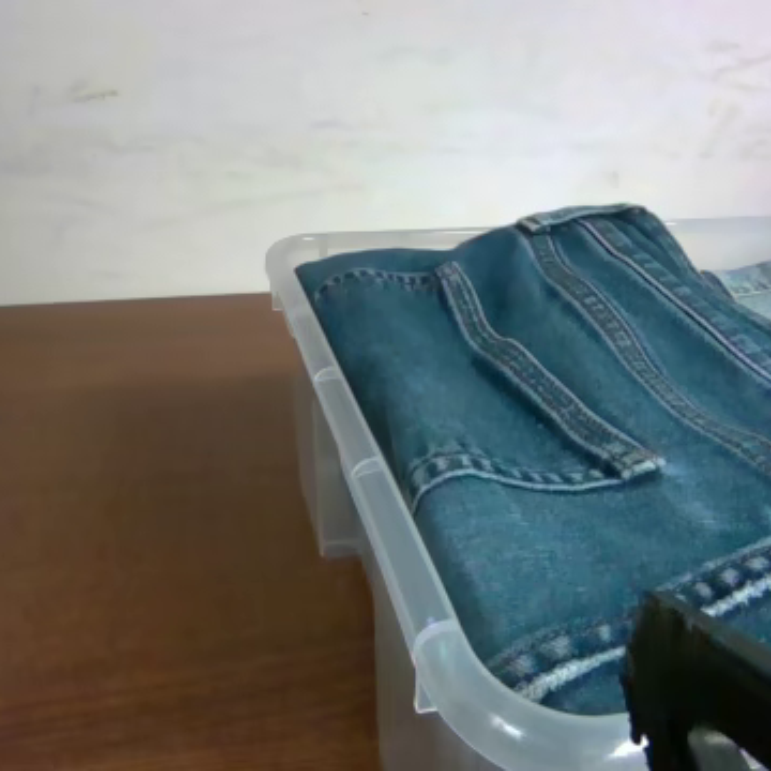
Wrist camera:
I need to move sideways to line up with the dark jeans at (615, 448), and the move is 100 mm to the right.
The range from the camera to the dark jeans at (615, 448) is 215 mm.
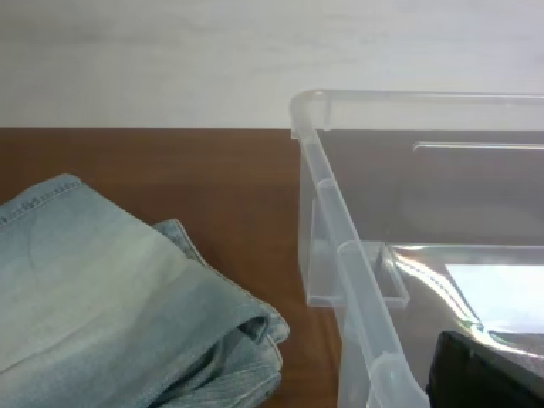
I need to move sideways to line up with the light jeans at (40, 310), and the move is 112 mm to the left.
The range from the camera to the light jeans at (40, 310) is 300 mm.
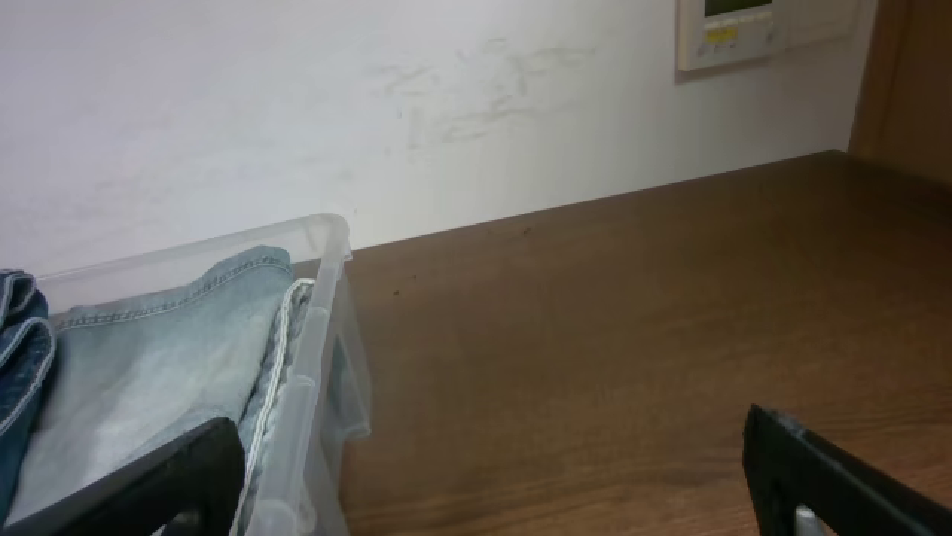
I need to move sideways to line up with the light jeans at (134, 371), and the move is 208 mm to the left.
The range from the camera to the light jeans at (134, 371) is 293 mm.
